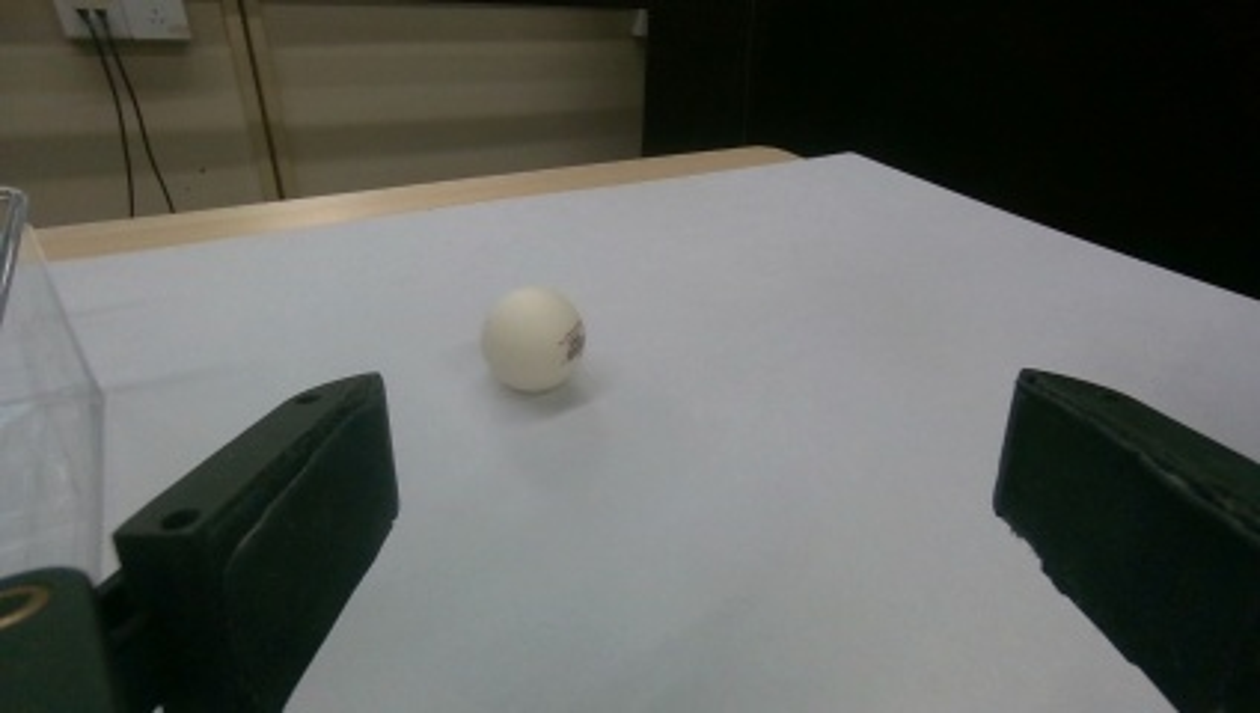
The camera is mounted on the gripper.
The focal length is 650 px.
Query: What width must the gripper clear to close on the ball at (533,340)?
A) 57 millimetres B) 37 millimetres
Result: B)
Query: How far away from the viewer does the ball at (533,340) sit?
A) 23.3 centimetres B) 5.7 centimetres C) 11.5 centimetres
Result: A)
